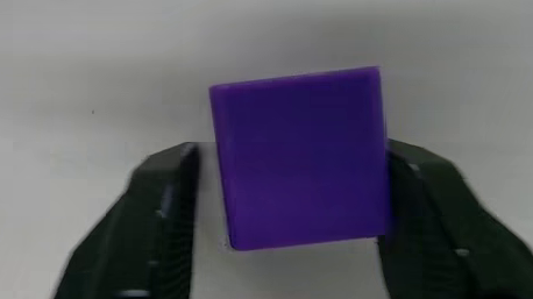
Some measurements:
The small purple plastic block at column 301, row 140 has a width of 29 mm.
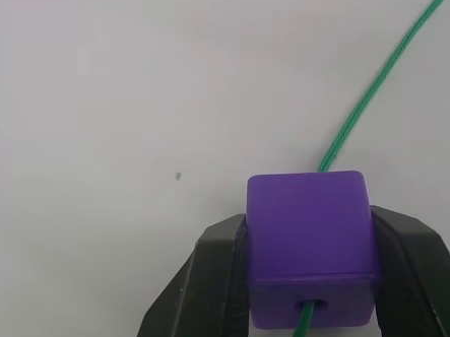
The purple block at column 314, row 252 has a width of 27 mm.
